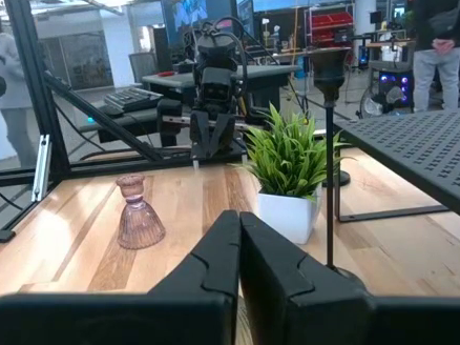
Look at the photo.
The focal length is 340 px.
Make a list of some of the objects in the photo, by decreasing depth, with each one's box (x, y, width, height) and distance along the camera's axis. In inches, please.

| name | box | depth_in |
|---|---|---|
| computer monitor | [370, 11, 13, 13] | 137.9 |
| computer monitor | [256, 7, 51, 41] | 137.5 |
| pink glass candle holder | [117, 175, 49, 74] | 17.9 |
| green potted plant | [245, 106, 83, 138] | 14.9 |

